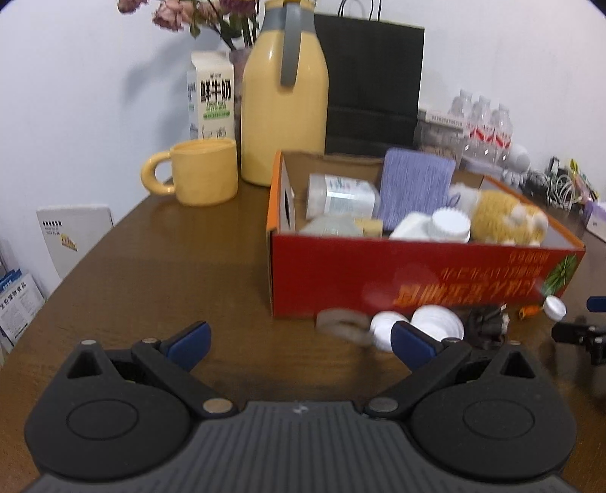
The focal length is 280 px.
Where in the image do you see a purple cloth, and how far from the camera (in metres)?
[415, 188], 0.295 metres

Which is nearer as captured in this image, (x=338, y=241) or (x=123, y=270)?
(x=338, y=241)

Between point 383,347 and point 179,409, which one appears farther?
point 383,347

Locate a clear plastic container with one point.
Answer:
[341,195]

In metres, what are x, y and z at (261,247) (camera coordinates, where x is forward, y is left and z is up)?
(0.285, 0.040, 0.006)

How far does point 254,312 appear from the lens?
0.676 feet

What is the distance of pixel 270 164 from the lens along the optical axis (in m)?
0.41

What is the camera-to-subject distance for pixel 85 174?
66.6 centimetres

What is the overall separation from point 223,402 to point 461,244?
16.9 cm

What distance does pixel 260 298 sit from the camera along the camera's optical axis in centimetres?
21.9

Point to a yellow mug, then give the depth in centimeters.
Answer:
(201, 173), 34.1 centimeters

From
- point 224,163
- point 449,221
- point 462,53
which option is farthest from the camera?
point 462,53

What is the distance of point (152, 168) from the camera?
0.35 m

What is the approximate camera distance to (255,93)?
0.36 meters

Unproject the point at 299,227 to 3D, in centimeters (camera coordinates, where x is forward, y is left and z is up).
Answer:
(31.8, 0.2, 2.9)

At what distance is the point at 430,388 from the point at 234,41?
23.84 inches

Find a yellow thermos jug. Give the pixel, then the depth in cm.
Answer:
[284,102], 36.0 cm

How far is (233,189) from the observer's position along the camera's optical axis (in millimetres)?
389

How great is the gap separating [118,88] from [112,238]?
55.8 cm

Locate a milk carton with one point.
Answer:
[210,101]

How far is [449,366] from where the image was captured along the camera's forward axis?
7.4 centimetres

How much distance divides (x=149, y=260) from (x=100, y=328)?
95mm

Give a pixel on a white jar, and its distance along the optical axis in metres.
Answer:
[436,228], 0.226 metres
